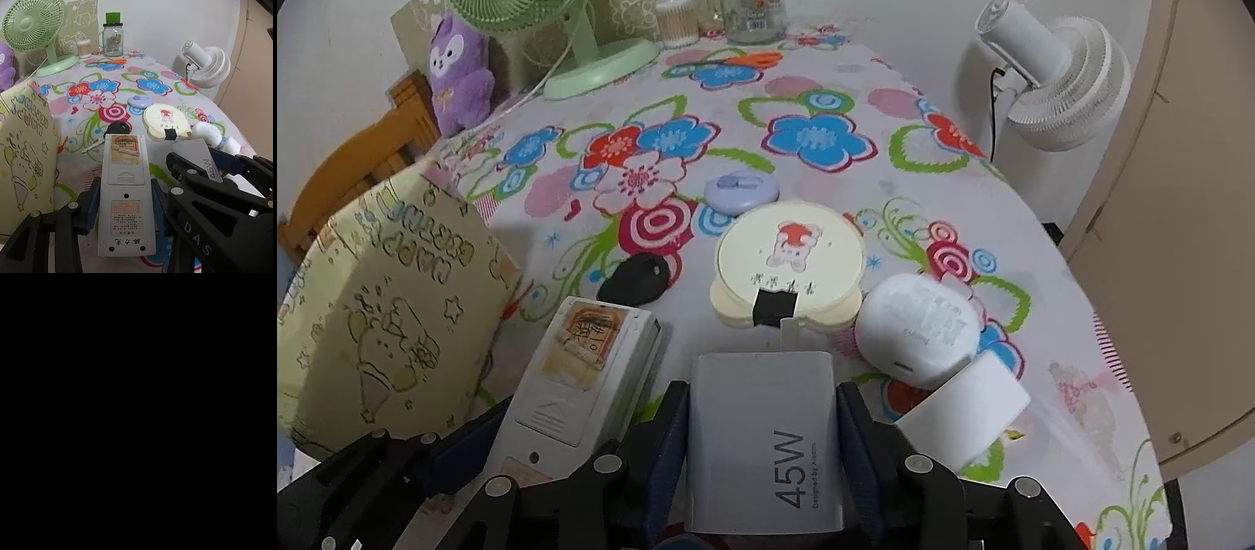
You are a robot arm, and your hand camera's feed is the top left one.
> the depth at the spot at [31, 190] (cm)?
Approximately 7.3cm.
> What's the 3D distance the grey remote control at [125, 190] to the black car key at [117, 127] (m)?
That's roughly 0.106m.
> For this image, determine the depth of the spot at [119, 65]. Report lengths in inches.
I'd estimate 14.6in.
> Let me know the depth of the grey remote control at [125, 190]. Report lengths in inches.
That's 4.0in.
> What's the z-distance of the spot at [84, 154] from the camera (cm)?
Looks like 16.2cm.
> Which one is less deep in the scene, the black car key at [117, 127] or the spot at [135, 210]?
It's the spot at [135, 210].
